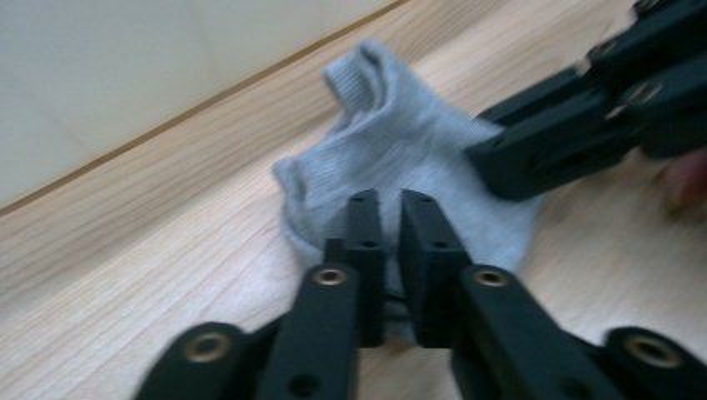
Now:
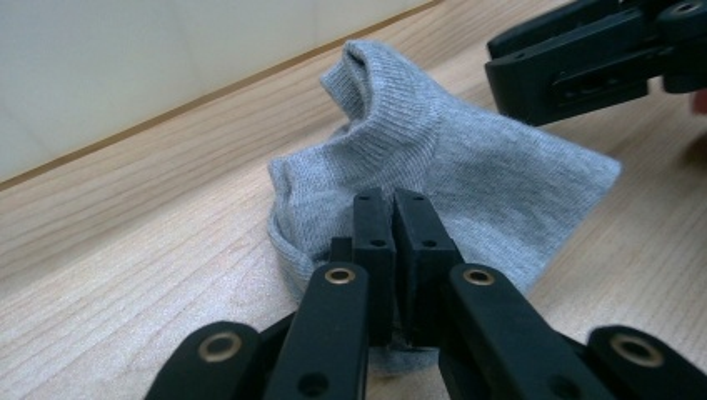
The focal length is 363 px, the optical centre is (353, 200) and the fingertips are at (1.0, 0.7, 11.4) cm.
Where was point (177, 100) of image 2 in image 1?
[199, 97]
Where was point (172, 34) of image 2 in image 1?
[193, 35]
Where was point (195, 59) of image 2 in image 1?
[215, 57]
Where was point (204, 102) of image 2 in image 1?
[224, 97]
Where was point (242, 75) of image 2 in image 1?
[258, 69]
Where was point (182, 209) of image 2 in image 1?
[214, 198]
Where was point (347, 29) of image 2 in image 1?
[351, 17]
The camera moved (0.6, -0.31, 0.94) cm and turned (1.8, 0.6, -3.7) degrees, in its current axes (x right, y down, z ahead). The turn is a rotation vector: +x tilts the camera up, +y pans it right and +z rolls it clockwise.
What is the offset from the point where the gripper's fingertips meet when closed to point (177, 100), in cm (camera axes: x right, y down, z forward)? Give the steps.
Same point in image 1: (199, 97)
Lens distortion: small
Without the rotation = (199, 97) rotated by (-1.8, -0.6, 3.7) degrees = (202, 99)
Disparity in x = 202 - 177 = 25 px
Pixels from centre = 202 - 353 = -151 px
Depth = (focal length * move right - pixels from centre * move ahead) / disparity = (363 * 0.6 - (-151) * 0.94) / 25 = (217.8 - (-141.94)) / 25 = 359.74 / 25 = 14.4 cm
Right of the camera = (x - centre x) * depth / focal length = (177 - 353) * 14.4 / 363 = -7.0 cm
Down from the camera = (y - centre y) * depth / focal length = (100 - 200) * 14.4 / 363 = -4.0 cm
From the fingertips = (right, down, depth) - fingertips = (-7.0, -4.0, 14.4) - (1.0, 0.7, 11.4) = (-8.0, -4.7, 3.0) cm
Between the fingers? no
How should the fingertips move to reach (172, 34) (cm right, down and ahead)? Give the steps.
Same point in image 1: (193, 35)
Lens distortion: small
Without the rotation = (193, 35) rotated by (-1.8, -0.6, 3.7) degrees = (201, 38)
Disparity in x = 201 - 172 = 29 px
Pixels from centre = 201 - 353 = -152 px
Depth = (focal length * move right - pixels from centre * move ahead) / disparity = (363 * 0.6 - (-152) * 0.94) / 29 = (217.8 - (-142.88)) / 29 = 360.68 / 29 = 12.4 cm
Right of the camera = (x - centre x) * depth / focal length = (172 - 353) * 12.4 / 363 = -6.2 cm
Down from the camera = (y - centre y) * depth / focal length = (34 - 200) * 12.4 / 363 = -5.7 cm
From the fingertips = (right, down, depth) - fingertips = (-6.2, -5.7, 12.4) - (1.0, 0.7, 11.4) = (-7.2, -6.4, 1.0) cm
Between the fingers? no
